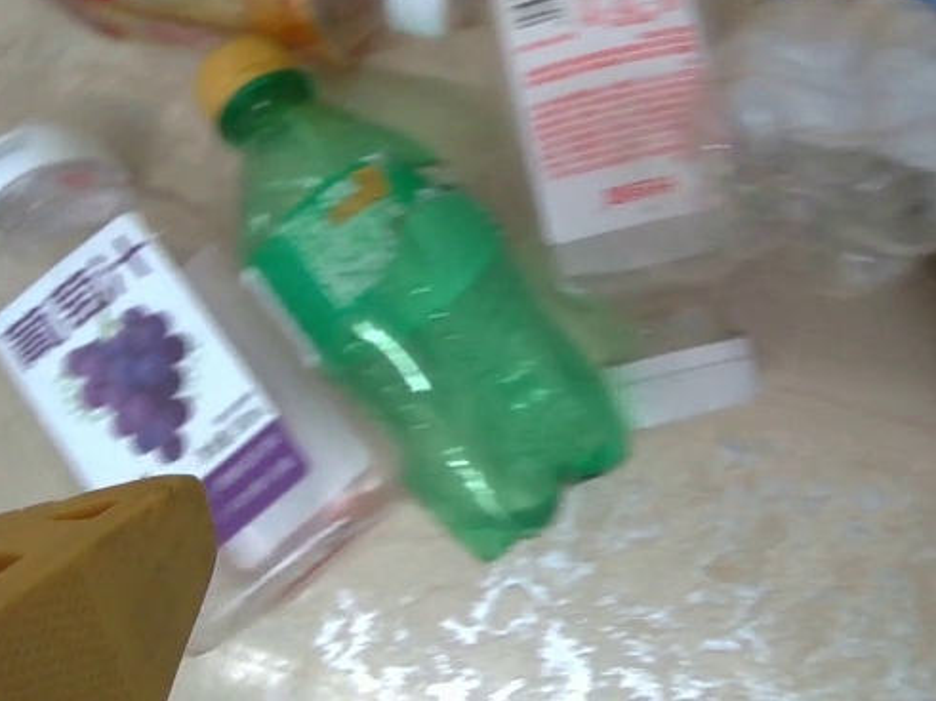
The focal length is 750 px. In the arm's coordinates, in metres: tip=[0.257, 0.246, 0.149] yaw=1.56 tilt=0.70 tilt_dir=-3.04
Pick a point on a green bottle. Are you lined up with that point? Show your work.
Green bottle: at (426, 343)
Where the gripper would land if lowered vertically: (627, 467)
Gap right in the picture ≈ -0.047 m
Gap up in the picture ≈ 0.029 m
Picture right, in the arm's axes = (cos(yaw), sin(yaw)) = (cos(1.56), sin(1.56)) = (0.011, 1.000)
Picture up, in the arm's axes = (-sin(yaw), cos(yaw)) = (-1.000, 0.011)
Move = gap right × picture right + gap up × picture up = -0.047 × (0.011, 1.000) + 0.029 × (-1.000, 0.011) = (-0.030, -0.047) m
New position = tip + move = (0.257, 0.246) + (-0.030, -0.047) = (0.227, 0.199) m
Length of the move = √((-0.030)² + (-0.047)²) = 0.056 m
Lined up (within 0.02 m)? 0.056 ≥ 0.02, so no
